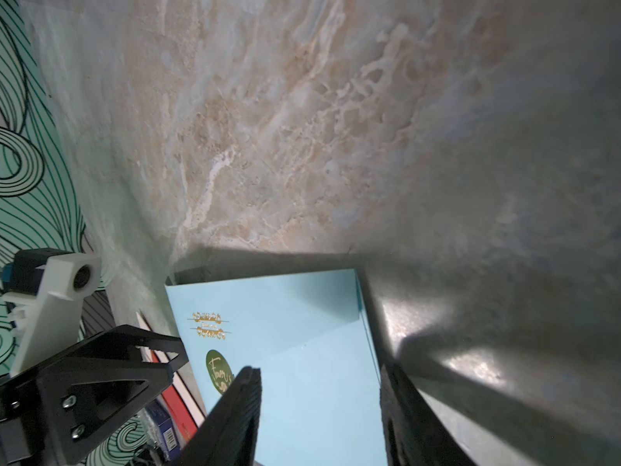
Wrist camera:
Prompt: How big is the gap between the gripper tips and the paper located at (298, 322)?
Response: The gap is 2.9 cm.

